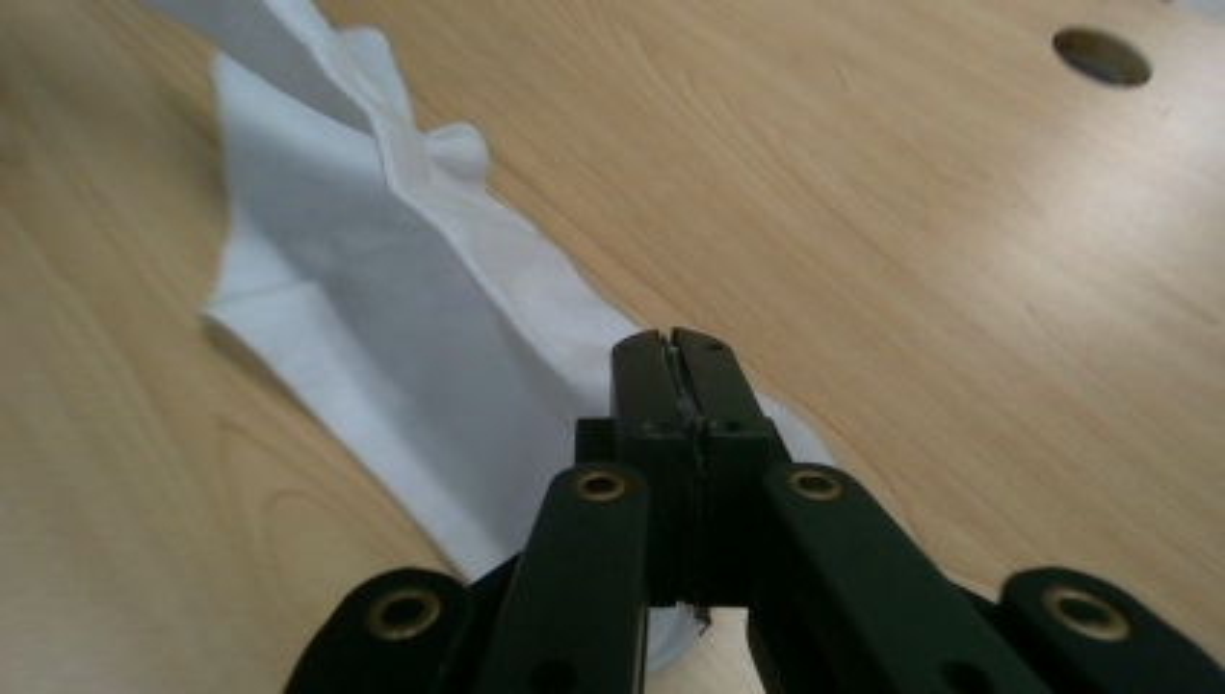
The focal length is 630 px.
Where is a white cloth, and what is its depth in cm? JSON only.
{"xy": [420, 313], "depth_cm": 18.1}
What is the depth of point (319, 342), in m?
0.192
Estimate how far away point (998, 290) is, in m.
0.236
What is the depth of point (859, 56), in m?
0.302
